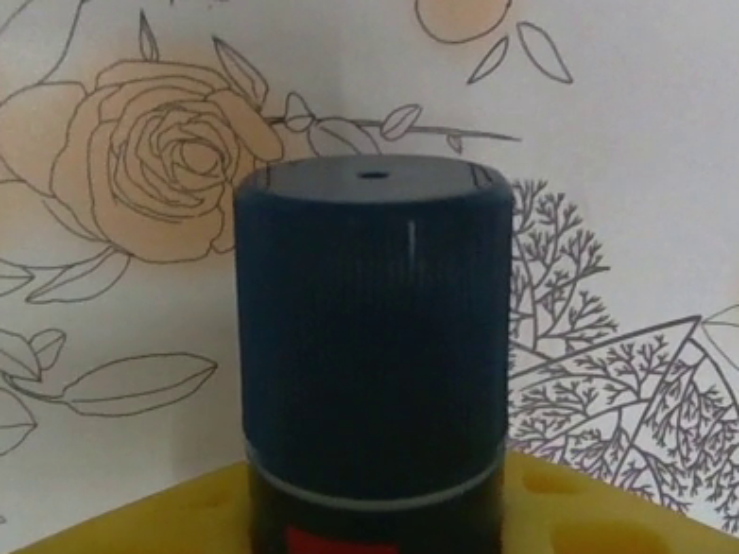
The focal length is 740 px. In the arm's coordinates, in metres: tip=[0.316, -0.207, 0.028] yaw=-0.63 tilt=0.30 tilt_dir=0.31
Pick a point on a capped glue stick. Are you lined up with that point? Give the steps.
Capped glue stick: at (373, 375)
Going straight down, the gripper lands at: (374, 493)
Error right in the image: about -0.005 m
Error up in the image: about 0.029 m
Image right, in the arm's axes = (cos(yaw), sin(yaw)) = (cos(-0.63), sin(-0.63)) = (0.808, -0.589)
Image up, in the arm's axes = (-sin(yaw), cos(yaw)) = (0.589, 0.808)
Move = error right * image right + error up * image up = -0.005 * (0.808, -0.589) + 0.029 * (0.589, 0.808) = (0.013, 0.026) m
Goal = tip + move = (0.316, -0.207) + (0.013, 0.026) = (0.329, -0.181) m
Distance to move = sqrt(0.013^2 + 0.026^2) = 0.029 m
Lined up (within 0.02 m)? 0.029 >= 0.02, so no
